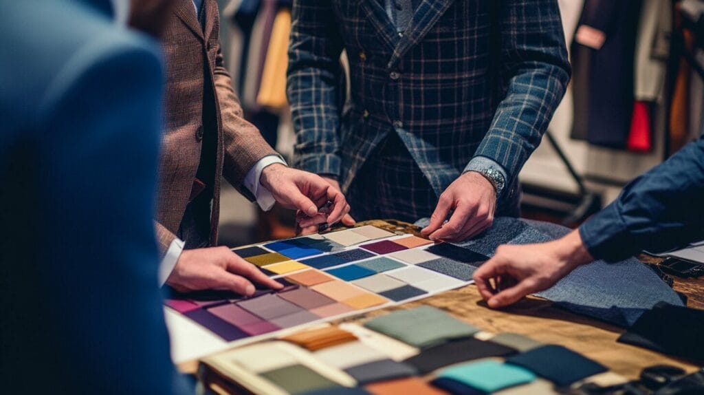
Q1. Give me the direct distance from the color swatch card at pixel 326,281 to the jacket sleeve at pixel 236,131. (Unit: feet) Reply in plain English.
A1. The jacket sleeve at pixel 236,131 lies at a distance from the color swatch card at pixel 326,281 of about 1.6 ft.

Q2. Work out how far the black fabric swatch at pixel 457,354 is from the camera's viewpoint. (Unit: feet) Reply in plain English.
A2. Along the camera's viewing axis, the black fabric swatch at pixel 457,354 is 4.5 ft out.

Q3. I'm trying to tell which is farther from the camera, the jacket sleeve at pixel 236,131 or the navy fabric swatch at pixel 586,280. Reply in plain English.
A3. Of the two, the jacket sleeve at pixel 236,131 and the navy fabric swatch at pixel 586,280, the farther is the jacket sleeve.

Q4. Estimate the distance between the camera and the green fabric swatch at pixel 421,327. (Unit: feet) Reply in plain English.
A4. The green fabric swatch at pixel 421,327 appears at a camera distance of 4.7 ft.

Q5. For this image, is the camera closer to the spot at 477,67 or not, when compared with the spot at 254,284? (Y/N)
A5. N

